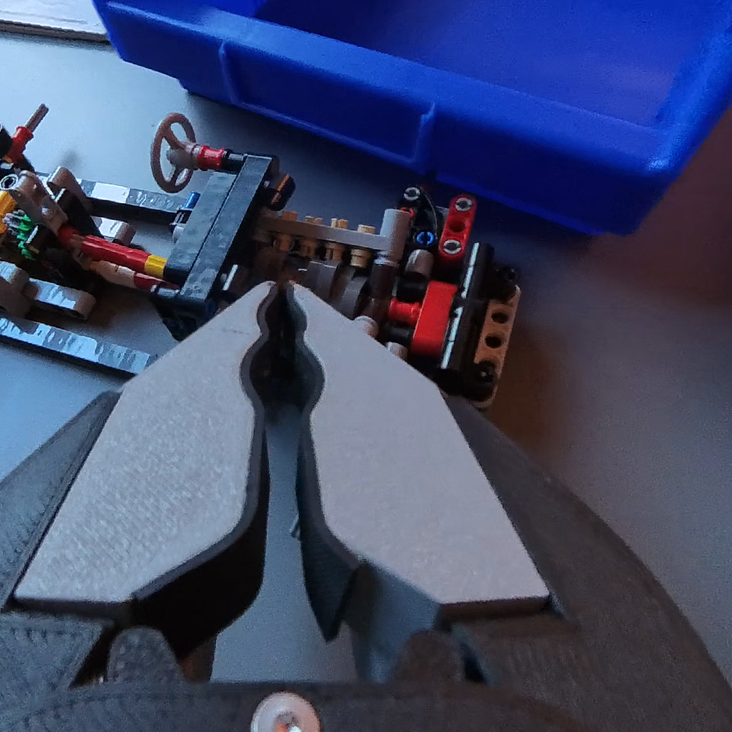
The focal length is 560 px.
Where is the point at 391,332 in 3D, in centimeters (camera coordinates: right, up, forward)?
(0.5, 1.0, 16.0)

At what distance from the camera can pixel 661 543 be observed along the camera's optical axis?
160 mm

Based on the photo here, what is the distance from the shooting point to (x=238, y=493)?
0.077 m

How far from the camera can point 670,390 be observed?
17.8 centimetres

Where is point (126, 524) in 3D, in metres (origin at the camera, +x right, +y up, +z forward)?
(-0.032, -0.021, 0.070)

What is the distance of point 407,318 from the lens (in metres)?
0.161

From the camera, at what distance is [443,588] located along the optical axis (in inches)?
2.72

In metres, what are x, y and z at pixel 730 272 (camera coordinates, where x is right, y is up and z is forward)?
(0.111, 0.030, 0.195)

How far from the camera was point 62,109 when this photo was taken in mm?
242

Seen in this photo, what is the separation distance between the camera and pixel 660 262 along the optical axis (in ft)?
0.646

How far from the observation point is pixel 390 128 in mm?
175

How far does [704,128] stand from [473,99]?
0.056 m

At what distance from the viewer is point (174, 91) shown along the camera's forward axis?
0.799 ft
